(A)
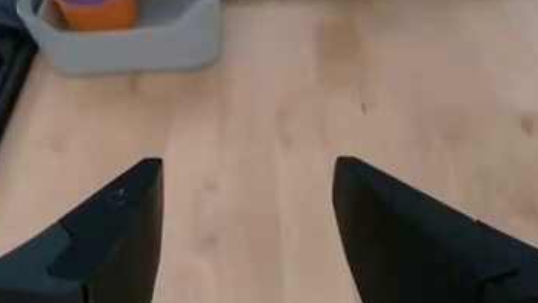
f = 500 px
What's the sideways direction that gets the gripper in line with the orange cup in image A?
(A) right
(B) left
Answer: (B)
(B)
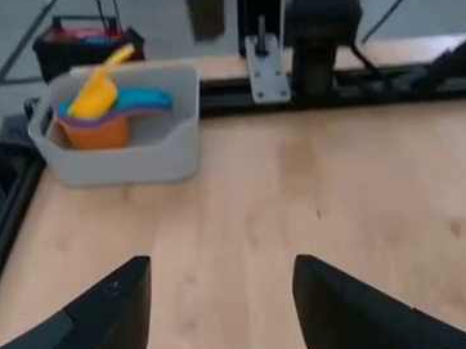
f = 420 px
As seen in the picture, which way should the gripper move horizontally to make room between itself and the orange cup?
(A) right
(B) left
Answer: (A)
